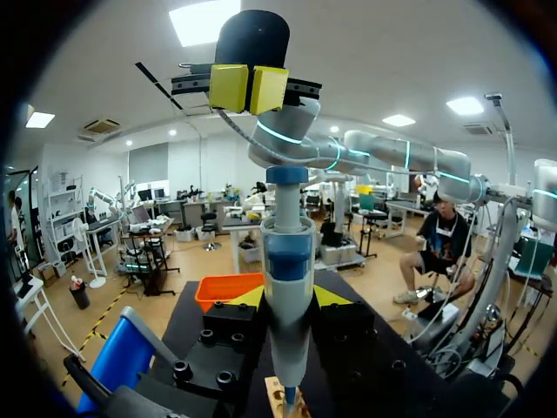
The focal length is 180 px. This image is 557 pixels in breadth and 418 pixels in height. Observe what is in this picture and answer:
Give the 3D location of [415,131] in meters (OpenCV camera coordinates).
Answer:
(3.618, -2.423, 3.868)

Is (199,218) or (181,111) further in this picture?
(199,218)

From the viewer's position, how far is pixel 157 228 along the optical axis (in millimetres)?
1566

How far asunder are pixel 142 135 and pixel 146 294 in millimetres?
3884

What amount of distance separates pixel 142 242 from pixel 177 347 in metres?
2.939

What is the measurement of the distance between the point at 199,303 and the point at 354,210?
2558 millimetres

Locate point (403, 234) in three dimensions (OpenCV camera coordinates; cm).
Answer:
(270.1, 39.2, 368.5)

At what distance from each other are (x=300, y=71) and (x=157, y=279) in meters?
3.371

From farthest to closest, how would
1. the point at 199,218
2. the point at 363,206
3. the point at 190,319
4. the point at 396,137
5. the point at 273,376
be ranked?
1. the point at 396,137
2. the point at 199,218
3. the point at 363,206
4. the point at 190,319
5. the point at 273,376

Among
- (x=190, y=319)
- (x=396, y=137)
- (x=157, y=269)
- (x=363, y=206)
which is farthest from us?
(x=396, y=137)

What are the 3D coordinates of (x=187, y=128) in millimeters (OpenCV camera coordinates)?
(-2387, -2144, 3591)

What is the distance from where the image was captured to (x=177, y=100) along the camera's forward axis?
223.0 cm

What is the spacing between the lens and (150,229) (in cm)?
151.9

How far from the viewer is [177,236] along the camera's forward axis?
334.1cm

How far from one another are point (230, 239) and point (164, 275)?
5.491 ft

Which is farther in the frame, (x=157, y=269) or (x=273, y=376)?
(x=157, y=269)

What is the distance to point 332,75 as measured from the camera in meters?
1.966

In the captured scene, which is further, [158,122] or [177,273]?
[158,122]

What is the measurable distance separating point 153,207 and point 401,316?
5757 millimetres

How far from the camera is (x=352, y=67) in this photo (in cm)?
167.7

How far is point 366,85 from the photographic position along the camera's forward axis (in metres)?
2.114

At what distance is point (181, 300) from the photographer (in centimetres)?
57.8

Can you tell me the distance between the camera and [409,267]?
144.6 centimetres
